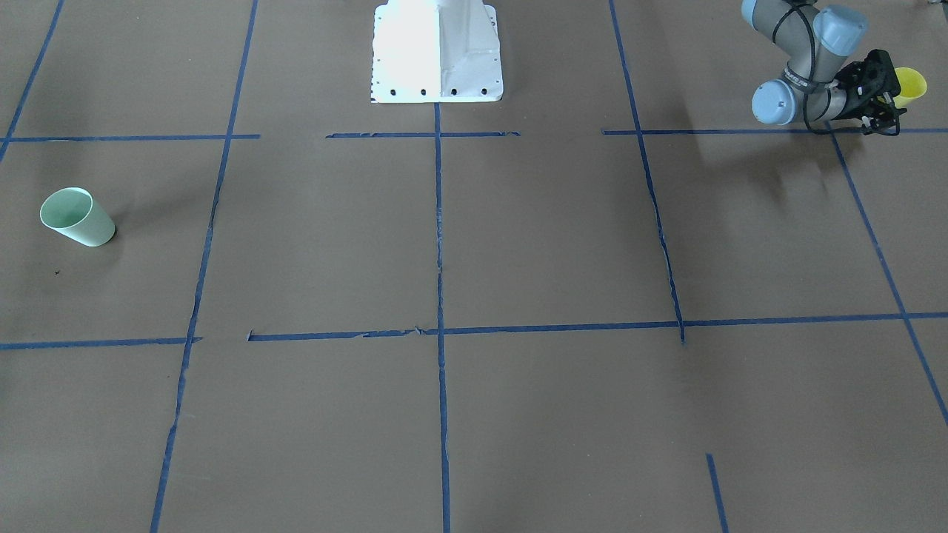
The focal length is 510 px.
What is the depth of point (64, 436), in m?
0.75
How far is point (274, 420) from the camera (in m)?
0.77
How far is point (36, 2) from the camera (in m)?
1.07
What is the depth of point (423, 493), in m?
0.73
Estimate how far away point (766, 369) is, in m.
0.84
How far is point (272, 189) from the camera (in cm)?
92.8
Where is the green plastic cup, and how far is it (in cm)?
(73, 212), 84.8 cm
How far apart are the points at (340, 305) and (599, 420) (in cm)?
45.1
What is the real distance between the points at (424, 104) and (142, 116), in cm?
53.7
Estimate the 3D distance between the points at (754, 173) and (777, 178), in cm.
4.7
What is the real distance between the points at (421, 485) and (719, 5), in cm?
120.8
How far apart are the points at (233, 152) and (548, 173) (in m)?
0.59
